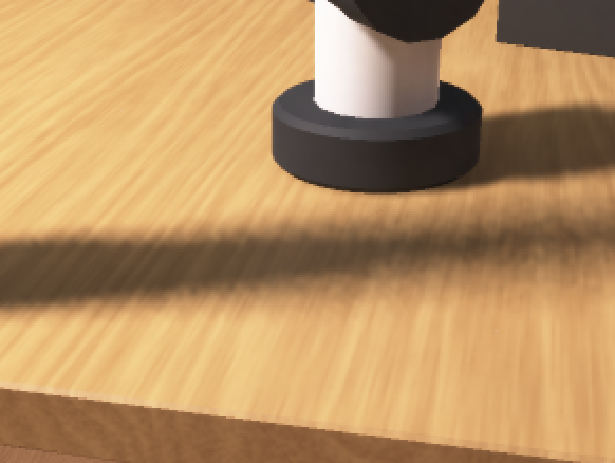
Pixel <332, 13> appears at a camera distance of 24.0 inches.
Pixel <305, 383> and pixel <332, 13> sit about 9.7 inches from each other.
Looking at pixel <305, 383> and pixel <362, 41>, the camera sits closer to pixel <305, 383>.
